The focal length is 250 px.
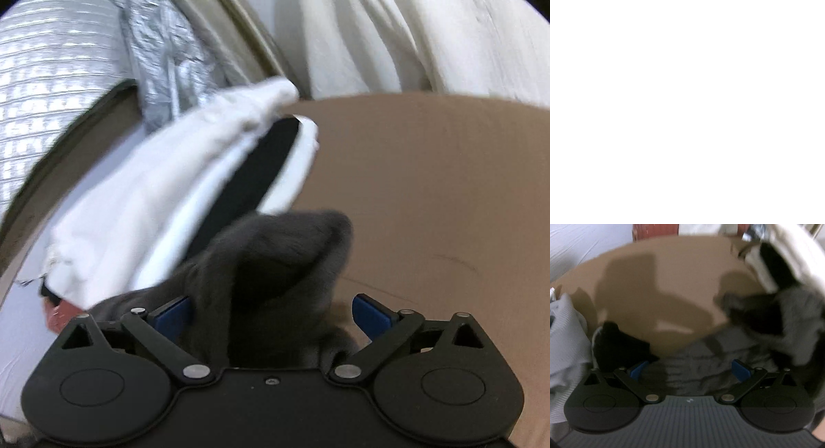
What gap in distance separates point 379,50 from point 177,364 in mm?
668

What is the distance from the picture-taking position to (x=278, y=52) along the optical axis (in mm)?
802

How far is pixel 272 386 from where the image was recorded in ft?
0.179

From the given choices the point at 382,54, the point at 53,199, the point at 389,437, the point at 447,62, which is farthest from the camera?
the point at 53,199

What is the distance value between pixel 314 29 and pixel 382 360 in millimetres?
744

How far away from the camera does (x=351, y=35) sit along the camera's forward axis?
456 millimetres

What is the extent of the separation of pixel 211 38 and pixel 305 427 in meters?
1.000

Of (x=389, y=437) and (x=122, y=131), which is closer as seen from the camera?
(x=389, y=437)

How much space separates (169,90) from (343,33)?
0.577 meters

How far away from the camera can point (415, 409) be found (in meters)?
0.041

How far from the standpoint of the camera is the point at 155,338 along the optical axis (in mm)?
72

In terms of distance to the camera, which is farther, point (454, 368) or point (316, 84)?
point (316, 84)

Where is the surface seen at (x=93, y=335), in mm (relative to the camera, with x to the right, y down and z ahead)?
(-58, 30, 67)

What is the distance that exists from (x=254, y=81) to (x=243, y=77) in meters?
0.049

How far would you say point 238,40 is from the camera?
0.730 meters

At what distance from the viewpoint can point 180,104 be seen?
2.462ft

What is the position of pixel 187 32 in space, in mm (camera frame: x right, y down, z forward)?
(-287, -735, 645)

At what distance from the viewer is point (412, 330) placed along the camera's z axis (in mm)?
75

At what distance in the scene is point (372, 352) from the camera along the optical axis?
2.62 inches

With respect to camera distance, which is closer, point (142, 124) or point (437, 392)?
point (437, 392)

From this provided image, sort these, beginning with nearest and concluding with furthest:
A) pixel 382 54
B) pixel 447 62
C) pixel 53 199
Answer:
pixel 447 62
pixel 382 54
pixel 53 199

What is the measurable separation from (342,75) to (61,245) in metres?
0.705

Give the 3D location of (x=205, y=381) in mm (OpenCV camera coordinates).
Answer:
(-15, 33, 55)
